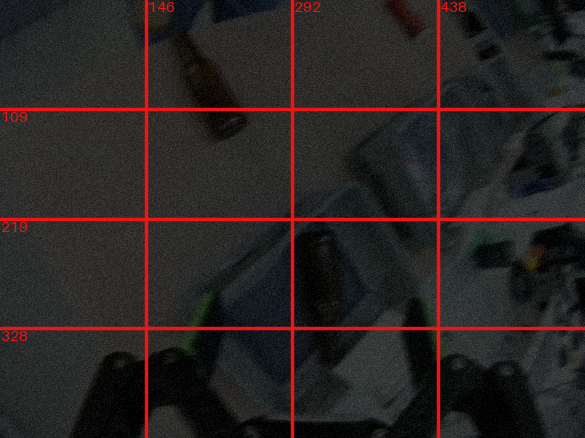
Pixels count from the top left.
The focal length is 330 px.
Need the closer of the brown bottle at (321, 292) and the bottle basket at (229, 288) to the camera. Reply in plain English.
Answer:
Between the brown bottle at (321, 292) and the bottle basket at (229, 288), the one that comes first in depth is the bottle basket.
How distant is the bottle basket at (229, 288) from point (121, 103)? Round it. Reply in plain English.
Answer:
Measured in 3D, the distance from point (121, 103) to the bottle basket at (229, 288) is 31 centimetres.
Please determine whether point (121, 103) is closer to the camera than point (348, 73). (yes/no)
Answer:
Yes.
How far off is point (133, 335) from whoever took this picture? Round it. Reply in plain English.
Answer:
The distance from the camera to point (133, 335) is 39 centimetres.
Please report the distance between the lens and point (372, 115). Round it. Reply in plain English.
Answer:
The estimated depth of point (372, 115) from the camera is 61 centimetres.
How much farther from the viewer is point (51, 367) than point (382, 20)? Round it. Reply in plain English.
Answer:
Along the depth axis, point (51, 367) lies beyond point (382, 20) by 24 centimetres.
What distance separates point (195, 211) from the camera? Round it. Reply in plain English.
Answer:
The depth at point (195, 211) is 45 centimetres.
